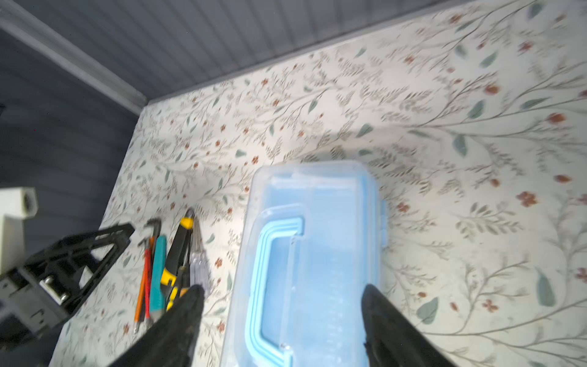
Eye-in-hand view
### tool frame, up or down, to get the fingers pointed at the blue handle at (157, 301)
down

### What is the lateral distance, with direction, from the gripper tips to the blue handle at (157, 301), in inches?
9.5 in to the left

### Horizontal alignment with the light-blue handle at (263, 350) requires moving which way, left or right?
left

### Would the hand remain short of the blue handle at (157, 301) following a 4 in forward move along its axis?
yes

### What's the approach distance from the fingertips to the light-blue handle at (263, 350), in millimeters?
42 mm

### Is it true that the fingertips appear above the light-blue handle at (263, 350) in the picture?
yes

